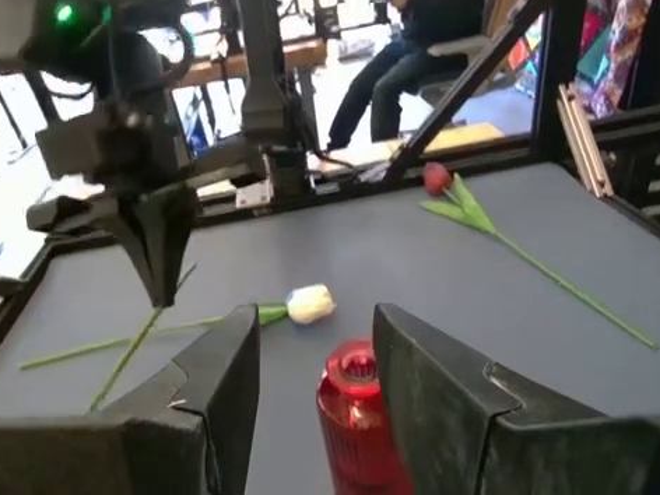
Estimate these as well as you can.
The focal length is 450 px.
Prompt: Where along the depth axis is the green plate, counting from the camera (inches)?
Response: Not found

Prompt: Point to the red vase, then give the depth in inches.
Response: x=351, y=397, 8.7in

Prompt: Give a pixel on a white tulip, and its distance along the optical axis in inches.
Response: x=309, y=305, 17.2in

